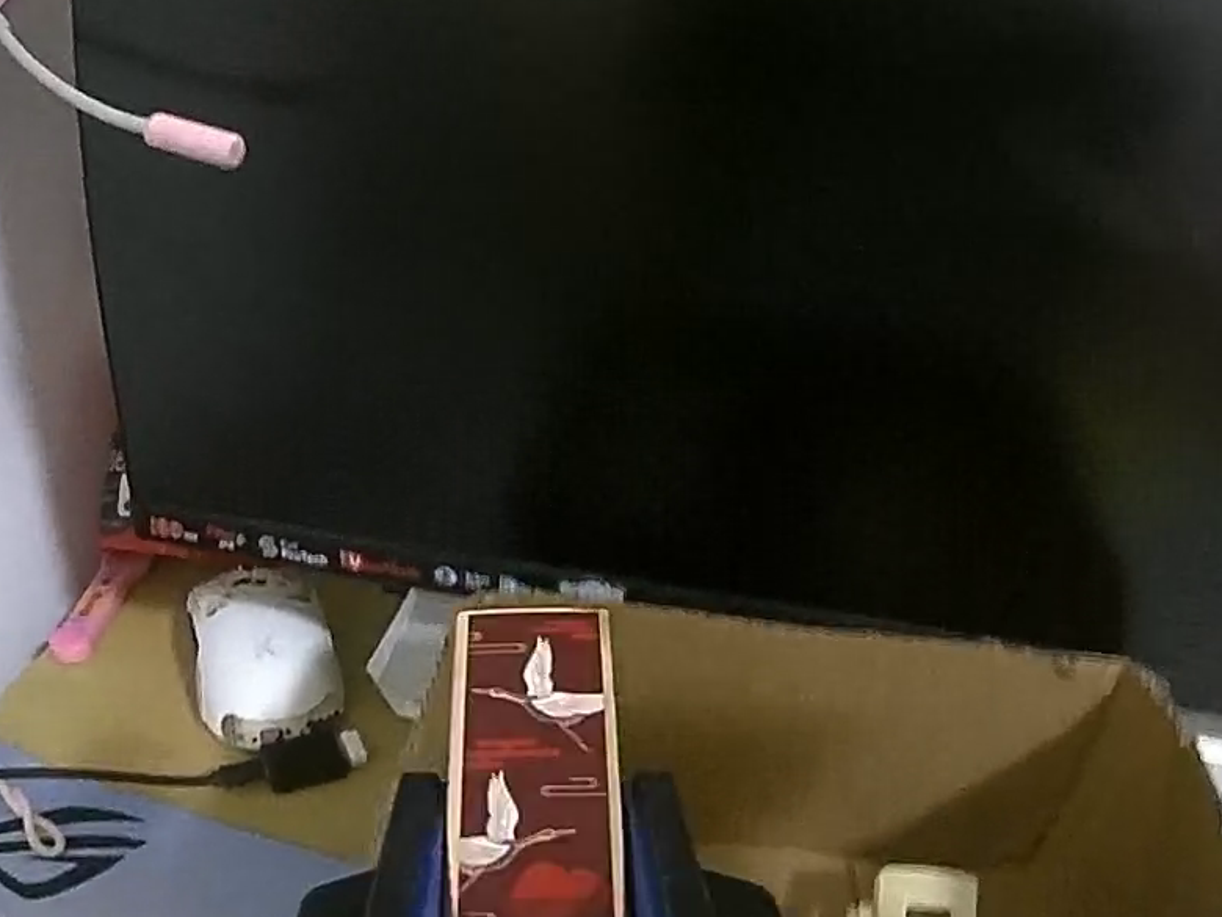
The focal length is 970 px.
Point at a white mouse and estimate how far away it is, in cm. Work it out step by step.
Pixel: (267, 674)
Edge pixels: (194, 674), (330, 635)
Size in the image = √((330 − 194)² + (674 − 635)²) = 141 px
Actual size ≈ 6.0 cm
Distance from the camera = focal length × actual size ÷ size in the image = 970 × 6.0 ÷ 141 = 41.3 cm
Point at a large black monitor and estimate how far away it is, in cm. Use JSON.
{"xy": [903, 72], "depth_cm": 20.9}
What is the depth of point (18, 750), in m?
0.359
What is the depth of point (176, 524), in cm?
33.9
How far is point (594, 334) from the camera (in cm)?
26.9
